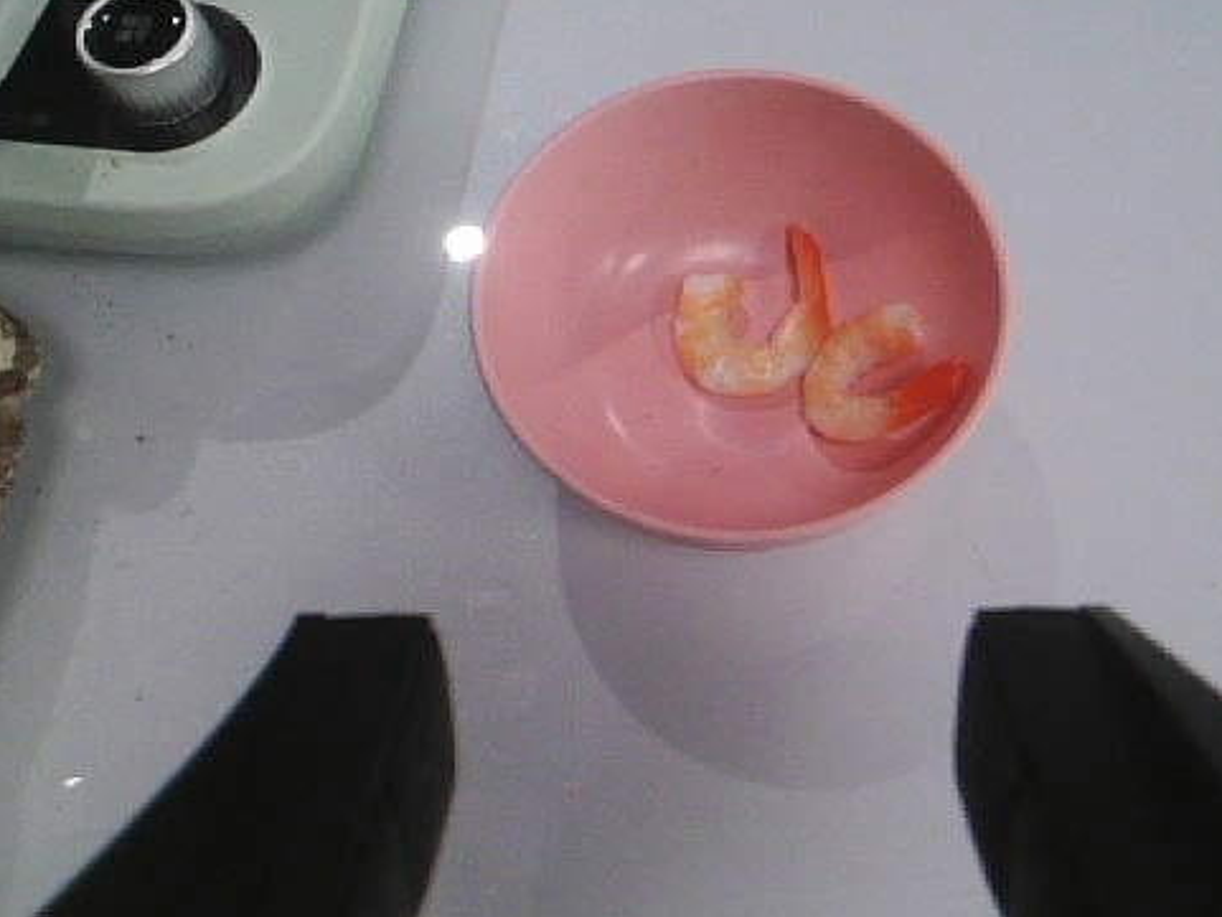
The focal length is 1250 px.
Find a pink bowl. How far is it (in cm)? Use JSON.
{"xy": [687, 179], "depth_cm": 35.5}
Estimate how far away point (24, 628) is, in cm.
34.3
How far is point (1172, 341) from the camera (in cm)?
36.8
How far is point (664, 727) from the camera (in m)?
0.325
